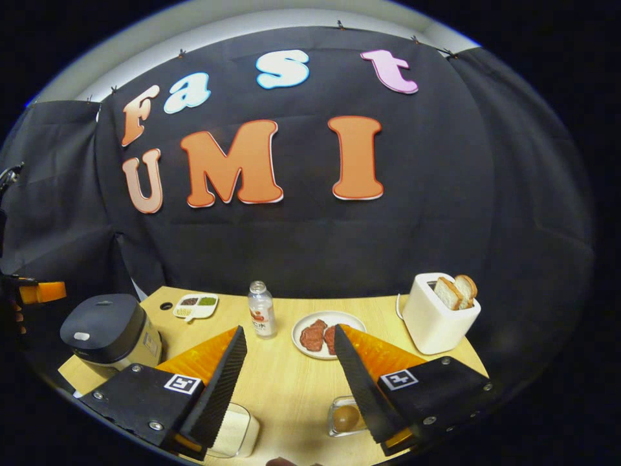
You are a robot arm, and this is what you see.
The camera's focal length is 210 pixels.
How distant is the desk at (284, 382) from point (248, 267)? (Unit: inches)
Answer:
The distance is about 19.2 in.
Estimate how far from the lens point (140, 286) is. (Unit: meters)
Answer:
I'd say 0.716 m.
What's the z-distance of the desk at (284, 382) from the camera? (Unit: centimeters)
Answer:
Maybe 33.4 cm.
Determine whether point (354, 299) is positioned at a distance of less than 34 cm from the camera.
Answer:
no
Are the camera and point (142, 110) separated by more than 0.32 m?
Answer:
yes
